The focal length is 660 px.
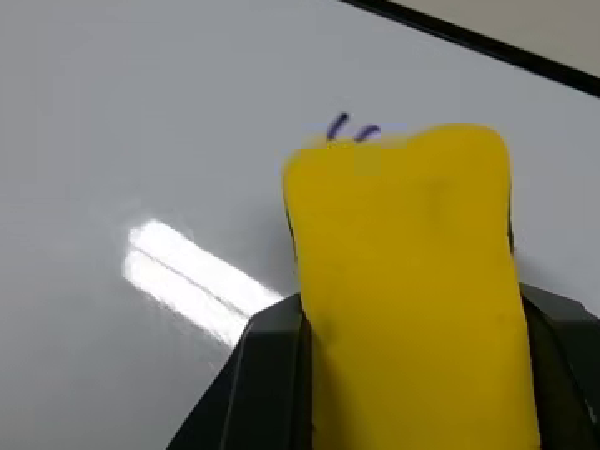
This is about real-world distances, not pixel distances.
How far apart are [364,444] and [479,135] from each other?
2.02 inches

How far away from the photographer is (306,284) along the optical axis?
0.300 feet

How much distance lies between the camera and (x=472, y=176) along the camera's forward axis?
0.320ft

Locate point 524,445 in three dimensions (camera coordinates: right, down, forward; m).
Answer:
(0.027, 0.026, 0.075)

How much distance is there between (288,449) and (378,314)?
0.090 feet

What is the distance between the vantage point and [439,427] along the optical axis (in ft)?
0.254

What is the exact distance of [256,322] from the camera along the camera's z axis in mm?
89

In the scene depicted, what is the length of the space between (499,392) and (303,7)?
0.118 meters

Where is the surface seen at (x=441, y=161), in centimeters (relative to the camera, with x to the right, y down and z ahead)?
(2.2, -1.0, 10.0)

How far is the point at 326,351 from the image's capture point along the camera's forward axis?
86 mm

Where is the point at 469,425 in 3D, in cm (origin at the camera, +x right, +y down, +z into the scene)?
(2.0, 2.4, 7.6)

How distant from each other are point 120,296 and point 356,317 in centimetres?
7.7

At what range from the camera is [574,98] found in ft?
0.454

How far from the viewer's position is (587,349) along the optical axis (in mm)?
73

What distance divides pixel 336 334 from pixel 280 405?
0.019 m

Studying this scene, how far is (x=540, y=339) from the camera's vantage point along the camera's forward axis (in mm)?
81

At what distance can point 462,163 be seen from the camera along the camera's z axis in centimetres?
9.9
